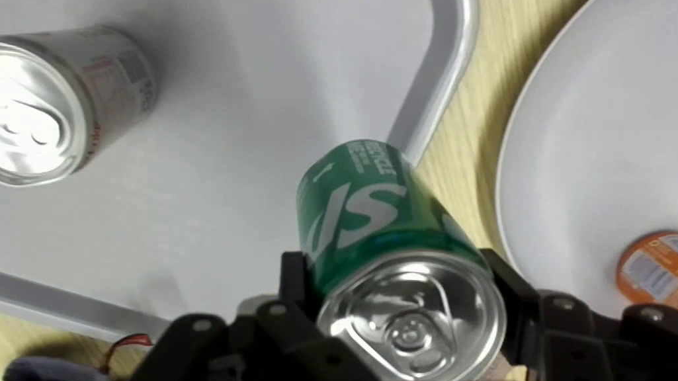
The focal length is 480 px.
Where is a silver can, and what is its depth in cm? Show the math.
Location: (51, 105)
Edge pixels: (41, 32), (55, 181)
Apparent size = √((55 - 41)² + (181 - 32)²) = 150 px
Actual size ≈ 5.7 cm
Distance = focal length · actual size / apparent size = 480 · 5.7 / 150 = 18.2 cm
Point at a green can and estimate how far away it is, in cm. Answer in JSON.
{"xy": [362, 205], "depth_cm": 15.4}
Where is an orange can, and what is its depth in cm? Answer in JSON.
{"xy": [662, 274], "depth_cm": 29.7}
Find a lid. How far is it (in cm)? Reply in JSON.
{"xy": [415, 323], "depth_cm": 13.8}
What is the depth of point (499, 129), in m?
0.30
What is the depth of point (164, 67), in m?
0.27
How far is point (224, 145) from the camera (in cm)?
29.2
